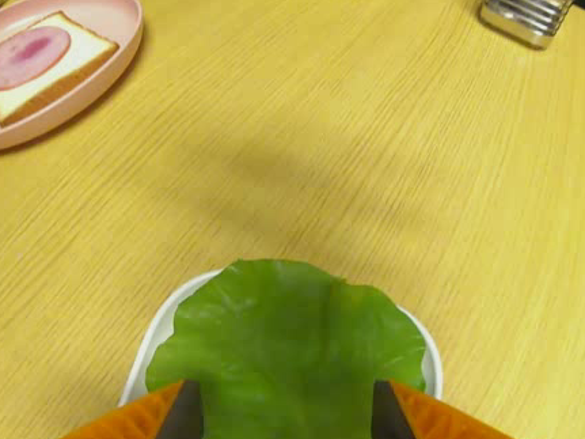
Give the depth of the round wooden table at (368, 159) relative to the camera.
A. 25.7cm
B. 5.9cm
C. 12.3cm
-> A
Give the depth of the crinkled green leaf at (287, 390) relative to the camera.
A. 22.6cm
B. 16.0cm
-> B
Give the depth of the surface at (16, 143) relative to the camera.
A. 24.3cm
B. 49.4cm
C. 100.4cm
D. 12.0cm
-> A
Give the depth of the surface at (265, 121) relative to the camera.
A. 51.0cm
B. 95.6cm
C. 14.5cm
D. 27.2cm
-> D
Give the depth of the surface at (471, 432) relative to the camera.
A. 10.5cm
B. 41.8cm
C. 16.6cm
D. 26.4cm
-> A
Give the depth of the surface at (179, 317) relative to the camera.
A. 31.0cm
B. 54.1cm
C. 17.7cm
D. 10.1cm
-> C
